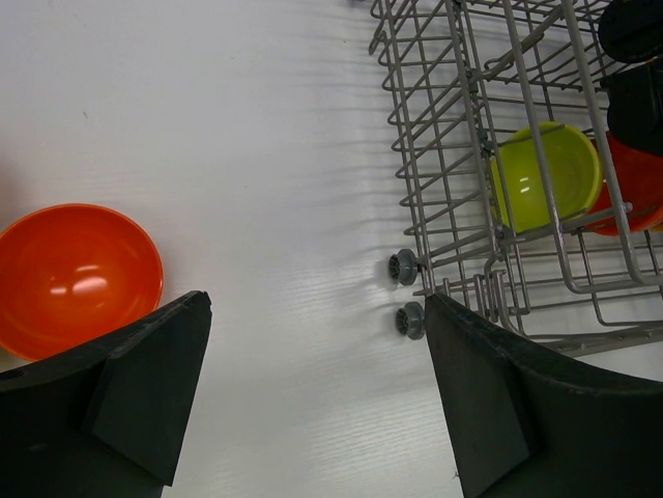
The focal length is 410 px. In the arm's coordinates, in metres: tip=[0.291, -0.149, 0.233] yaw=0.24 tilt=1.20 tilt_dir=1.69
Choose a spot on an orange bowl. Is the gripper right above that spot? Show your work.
Orange bowl: at (81, 272)
Spot straight below the gripper: (252, 343)
Gap right in the picture ≈ -0.137 m
Gap up in the picture ≈ 0.049 m
Picture right, in the arm's axes = (cos(yaw), sin(yaw)) = (cos(0.24), sin(0.24)) = (0.971, 0.238)
Picture up, in the arm's axes = (-sin(yaw), cos(yaw)) = (-0.238, 0.971)
Move = gap right × picture right + gap up × picture up = -0.137 × (0.971, 0.238) + 0.049 × (-0.238, 0.971) = (-0.145, 0.015) m
New position = tip + move = (0.291, -0.149) + (-0.145, 0.015) = (0.146, -0.134) m
Distance to move = √((-0.145)² + 0.015²) = 0.146 m
Lined up (within 0.02 m)? 0.146 ≥ 0.02, so no
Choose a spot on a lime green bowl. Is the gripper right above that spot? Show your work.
Lime green bowl: at (574, 165)
Spot straight below the gripper: (252, 343)
Gap right in the picture ≈ 0.275 m
Gap up in the picture ≈ 0.160 m
Picture right, in the arm's axes = (cos(yaw), sin(yaw)) = (cos(0.24), sin(0.24)) = (0.971, 0.238)
Picture up, in the arm's axes = (-sin(yaw), cos(yaw)) = (-0.238, 0.971)
Move = gap right × picture right + gap up × picture up = 0.275 × (0.971, 0.238) + 0.160 × (-0.238, 0.971) = (0.229, 0.221) m
New position = tip + move = (0.291, -0.149) + (0.229, 0.221) = (0.520, 0.072) m
Distance to move = √(0.229² + 0.221²) = 0.318 m
Lined up (within 0.02 m)? 0.318 ≥ 0.02, so no
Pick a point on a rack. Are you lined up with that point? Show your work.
Rack: at (514, 277)
Spot straight below the gripper: (252, 343)
Gap right in the picture ≈ 0.267 m
Gap up in the picture ≈ 0.073 m
Picture right, in the arm's axes = (cos(yaw), sin(yaw)) = (cos(0.24), sin(0.24)) = (0.971, 0.238)
Picture up, in the arm's axes = (-sin(yaw), cos(yaw)) = (-0.238, 0.971)
Move = gap right × picture right + gap up × picture up = 0.267 × (0.971, 0.238) + 0.073 × (-0.238, 0.971) = (0.242, 0.134) m
New position = tip + move = (0.291, -0.149) + (0.242, 0.134) = (0.533, -0.015) m
Distance to move = √(0.242² + 0.134²) = 0.277 m
Lined up (within 0.02 m)? 0.277 ≥ 0.02, so no
